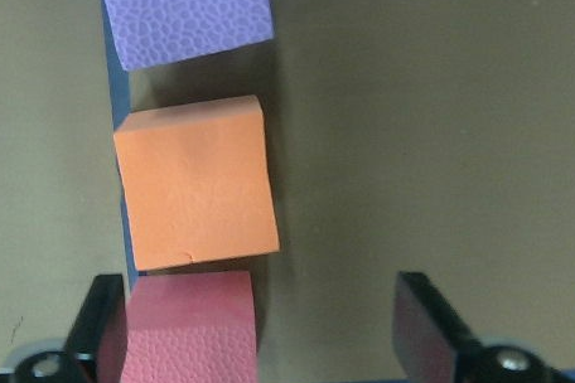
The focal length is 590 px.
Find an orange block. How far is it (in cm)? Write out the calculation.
Position in the image: (192, 160)
Opposite edges: (125, 193), (266, 173)
Size in pixels = √((266 − 125)² + (193 − 173)²) = 142 px
Real size ≈ 5.8 cm
Distance = focal length × real size ÷ size in pixels = 590 × 5.8 ÷ 142 = 24.1 cm
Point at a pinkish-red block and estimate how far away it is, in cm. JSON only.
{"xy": [189, 382], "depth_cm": 26.0}
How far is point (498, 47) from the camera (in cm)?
28.1
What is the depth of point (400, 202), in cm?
30.1
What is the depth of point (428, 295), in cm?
13.5
